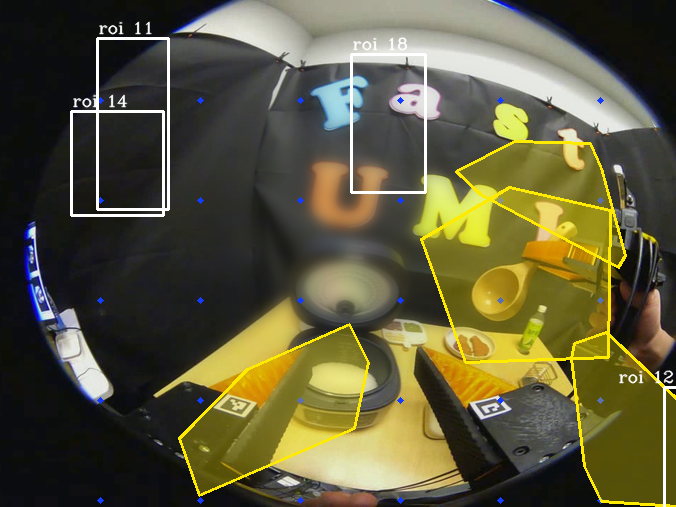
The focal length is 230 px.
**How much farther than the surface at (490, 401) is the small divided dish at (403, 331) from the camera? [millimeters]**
The depth of the small divided dish at (403, 331) exceeds that of the surface at (490, 401) by 630 millimetres.

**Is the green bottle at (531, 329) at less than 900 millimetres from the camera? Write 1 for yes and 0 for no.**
1

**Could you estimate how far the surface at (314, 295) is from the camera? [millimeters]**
The camera sees the surface at (314, 295) at a depth of 427 millimetres.

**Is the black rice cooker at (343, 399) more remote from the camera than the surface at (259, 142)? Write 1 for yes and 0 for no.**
0

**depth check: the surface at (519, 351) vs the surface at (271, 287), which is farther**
Between the surface at (519, 351) and the surface at (271, 287), the object deeper in the scene is the surface at (271, 287).

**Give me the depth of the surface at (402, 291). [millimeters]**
Seen from the camera, the surface at (402, 291) lies at a depth of 371 millimetres.

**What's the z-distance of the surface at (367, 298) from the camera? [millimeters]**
The depth of the surface at (367, 298) is 416 millimetres.

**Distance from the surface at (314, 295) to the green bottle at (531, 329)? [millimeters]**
The distance separating the green bottle at (531, 329) and the surface at (314, 295) is roughly 700 millimetres.

